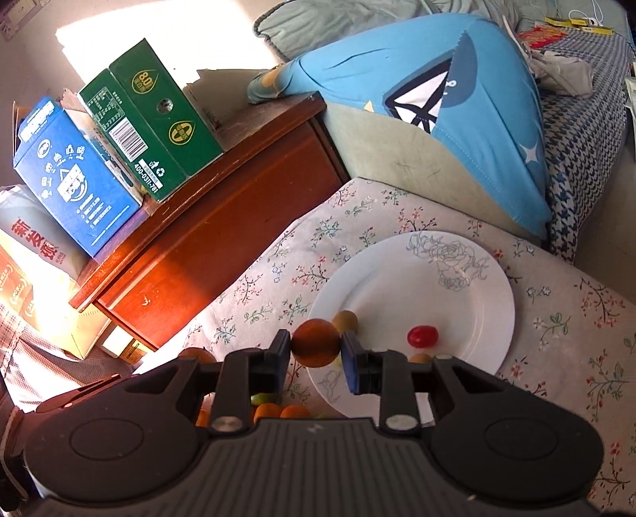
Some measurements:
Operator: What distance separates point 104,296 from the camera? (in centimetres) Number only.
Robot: 36.7
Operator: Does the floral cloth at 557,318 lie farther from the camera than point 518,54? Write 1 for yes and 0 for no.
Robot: 1
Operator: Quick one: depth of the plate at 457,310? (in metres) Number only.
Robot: 0.240
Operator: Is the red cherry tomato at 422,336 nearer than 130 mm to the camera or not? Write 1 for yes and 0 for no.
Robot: 0
